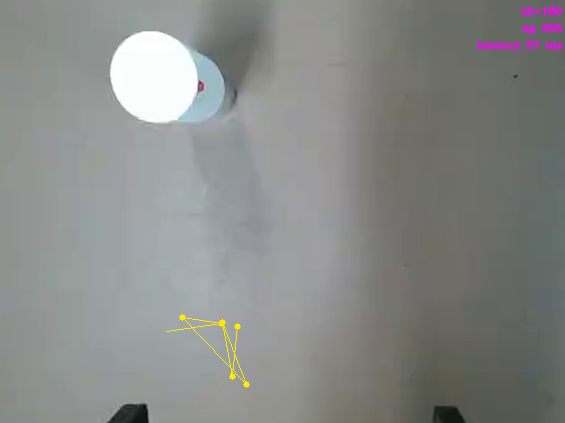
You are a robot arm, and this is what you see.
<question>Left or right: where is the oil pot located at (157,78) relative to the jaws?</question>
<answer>Left</answer>
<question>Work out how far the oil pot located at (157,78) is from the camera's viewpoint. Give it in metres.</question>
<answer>0.327 m</answer>
